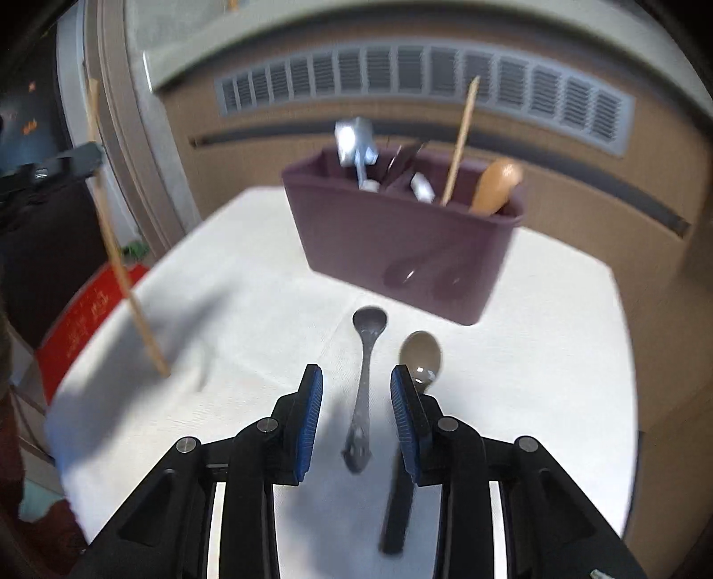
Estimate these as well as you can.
1. Checking: how far is the maroon utensil caddy located at column 401, row 250 from my camera right now?
approx. 18.6 cm
2. Tell me the distance between the camera and the tabletop located at column 250, row 276.
approx. 27.8 cm
3. Pixel column 278, row 242 and pixel column 460, row 381: which one is nearer to the camera?
pixel column 460, row 381
4. the depth at the small metal spoon located at column 366, row 370?
approx. 19.6 cm
5. What's the depth of pixel column 551, row 206 in this frame?
approx. 25.1 cm
